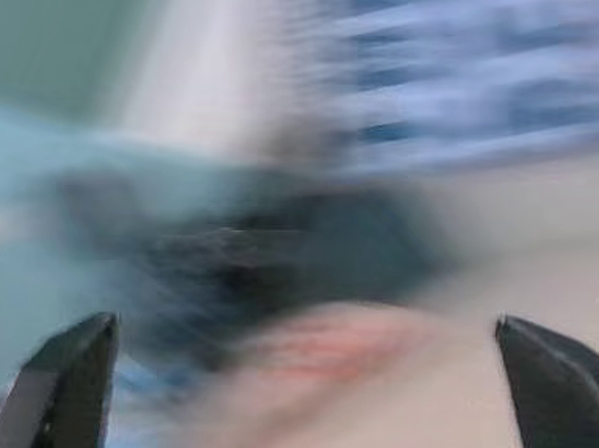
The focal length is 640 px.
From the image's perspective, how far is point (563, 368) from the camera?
3.60 inches

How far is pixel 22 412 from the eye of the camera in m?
0.074

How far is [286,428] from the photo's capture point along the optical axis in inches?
33.91

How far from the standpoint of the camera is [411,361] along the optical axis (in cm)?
89.6

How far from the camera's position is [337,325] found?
94.5 centimetres

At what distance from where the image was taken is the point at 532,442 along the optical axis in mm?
100

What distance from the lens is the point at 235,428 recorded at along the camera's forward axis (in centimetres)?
87.8

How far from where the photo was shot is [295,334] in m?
0.962

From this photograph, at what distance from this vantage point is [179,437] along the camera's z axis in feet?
2.799

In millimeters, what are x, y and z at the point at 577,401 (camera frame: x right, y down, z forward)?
(37, 24, 86)
